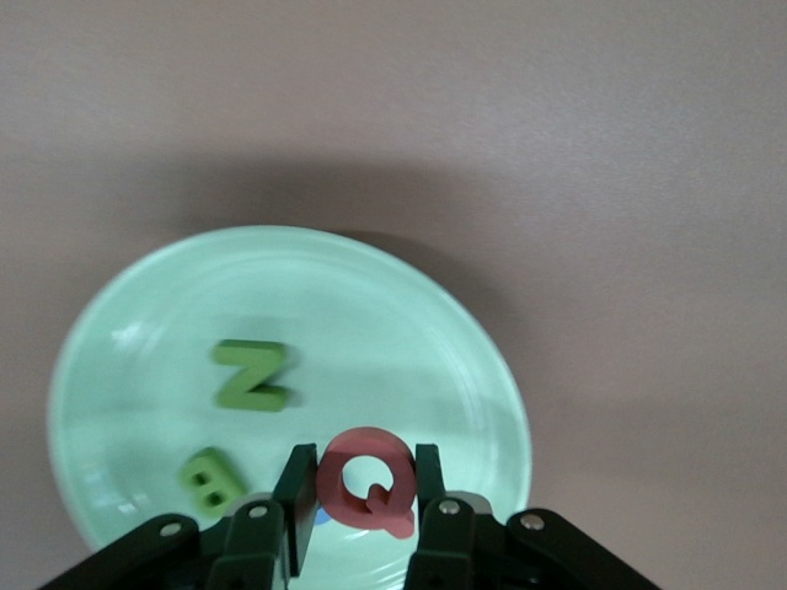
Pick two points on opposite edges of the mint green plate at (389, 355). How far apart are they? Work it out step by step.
Real size ≈ 18.1 cm
Opposite edges: (51, 395), (504, 364)
Size in pixels = √((504 - 51)² + (395 - 364)²) = 454 px
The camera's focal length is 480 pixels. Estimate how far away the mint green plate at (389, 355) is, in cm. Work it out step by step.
Distance = focal length · real size / size in pixels = 480 · 18.1 / 454 = 19.1 cm
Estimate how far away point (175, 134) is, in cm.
19.1
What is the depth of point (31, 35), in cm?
18.6
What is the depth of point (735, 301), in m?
0.191
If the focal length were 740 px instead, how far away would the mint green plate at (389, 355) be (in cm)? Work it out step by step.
Distance = focal length · real size / size in pixels = 740 · 18.1 / 454 = 29.5 cm
